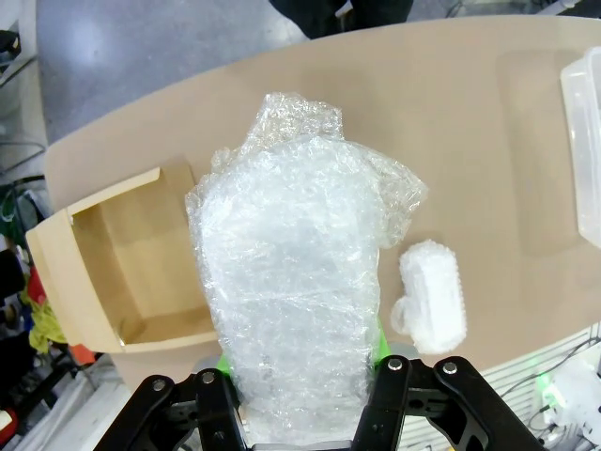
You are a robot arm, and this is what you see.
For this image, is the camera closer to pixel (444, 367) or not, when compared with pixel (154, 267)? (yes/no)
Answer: Yes.
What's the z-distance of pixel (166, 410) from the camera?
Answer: 9 centimetres.
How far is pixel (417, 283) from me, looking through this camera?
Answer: 42 centimetres.
